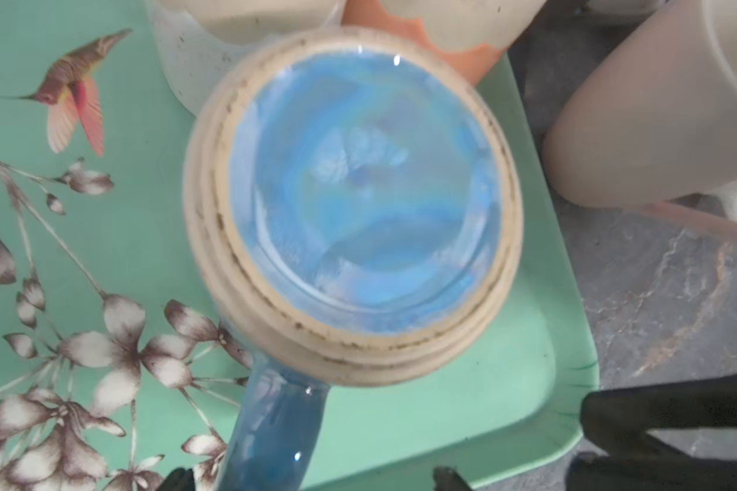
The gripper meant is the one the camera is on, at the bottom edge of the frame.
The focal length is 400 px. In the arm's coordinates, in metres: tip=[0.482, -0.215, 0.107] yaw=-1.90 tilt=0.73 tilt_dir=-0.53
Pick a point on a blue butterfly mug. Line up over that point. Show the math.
Blue butterfly mug: pixel (352, 184)
Where the gripper would land: (312, 477)
Error right in the image: about 0.005 m
Error up in the image: about 0.063 m
Image right, in the arm's axes = (cos(yaw), sin(yaw)) = (cos(-1.90), sin(-1.90)) = (-0.323, -0.946)
Image up, in the arm's axes = (-sin(yaw), cos(yaw)) = (0.946, -0.323)
Move = error right * image right + error up * image up = 0.005 * (-0.323, -0.946) + 0.063 * (0.946, -0.323) = (0.058, -0.025) m
Target = tip + move = (0.482, -0.215) + (0.058, -0.025) = (0.540, -0.240) m
Distance to move = sqrt(0.058^2 + (-0.025)^2) = 0.063 m
Already lined up (within 0.02 m)? 0.063 >= 0.02, so no
